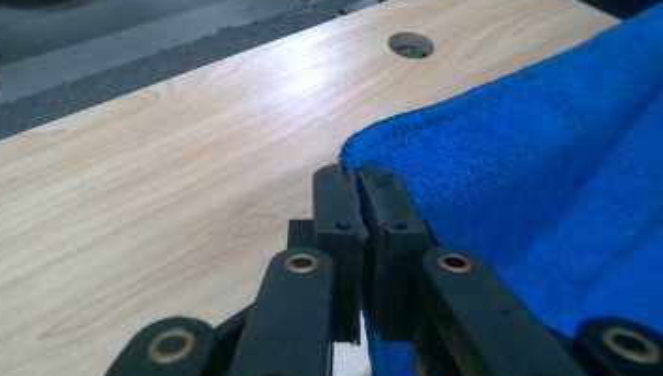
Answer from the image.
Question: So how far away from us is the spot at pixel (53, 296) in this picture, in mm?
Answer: It's roughly 242 mm from the lens.

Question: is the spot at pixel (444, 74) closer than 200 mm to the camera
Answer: no

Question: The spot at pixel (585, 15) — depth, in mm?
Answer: Approximately 495 mm.

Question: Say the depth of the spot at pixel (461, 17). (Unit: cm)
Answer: That's 47.4 cm.

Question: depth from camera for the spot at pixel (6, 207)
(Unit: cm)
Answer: About 27.7 cm.

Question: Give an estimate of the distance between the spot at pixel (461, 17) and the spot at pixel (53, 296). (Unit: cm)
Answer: Roughly 47.6 cm.

